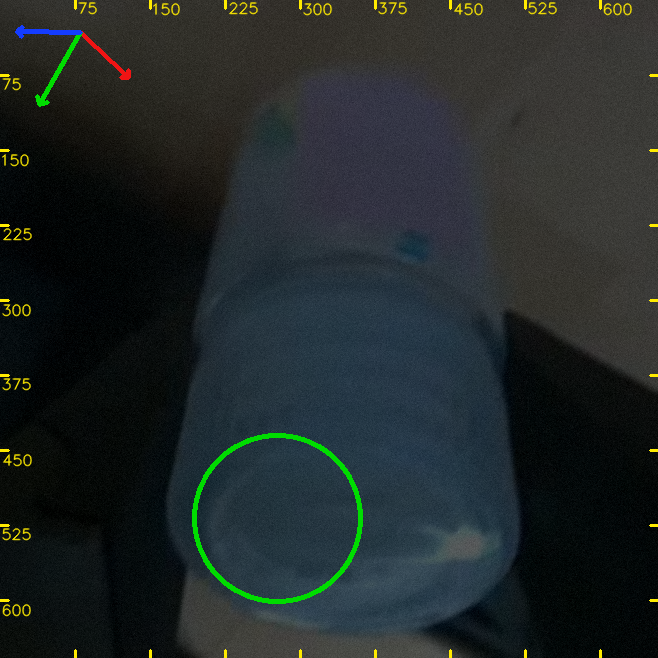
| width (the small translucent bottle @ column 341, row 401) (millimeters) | 31 |
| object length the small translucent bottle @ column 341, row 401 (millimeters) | 66 |
